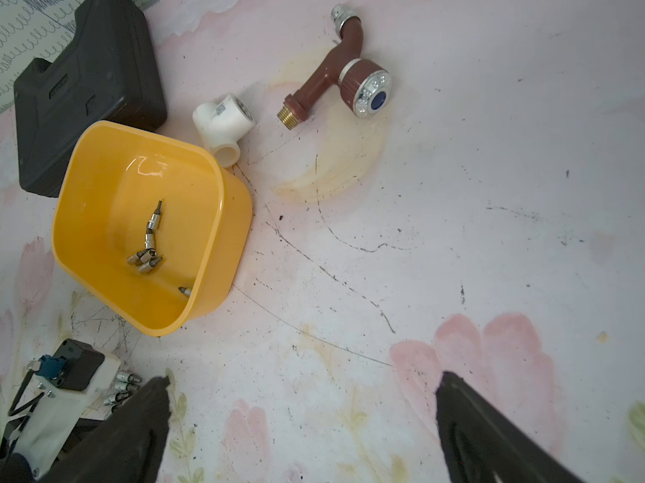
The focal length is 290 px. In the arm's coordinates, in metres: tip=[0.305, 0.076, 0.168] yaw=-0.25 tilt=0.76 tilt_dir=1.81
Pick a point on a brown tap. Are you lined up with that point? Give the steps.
Brown tap: pixel (336, 80)
Going straight down, the gripper lands at: (378, 329)
Offset right in the image ~ -0.022 m
Offset up in the image ~ 0.201 m
Image right, in the arm's axes = (cos(yaw), sin(yaw)) = (cos(-0.25), sin(-0.25)) = (0.969, -0.247)
Image up, in the arm's axes = (-sin(yaw), cos(yaw)) = (0.247, 0.969)
Move = offset right * image right + offset up * image up = -0.022 * (0.969, -0.247) + 0.201 * (0.247, 0.969) = (0.028, 0.200) m
New position = tip + move = (0.305, 0.076) + (0.028, 0.200) = (0.333, 0.276) m
Distance to move = sqrt(0.028**2 + 0.200**2) = 0.202 m
Lined up (within 0.02 m)? 0.202 >= 0.02, so no
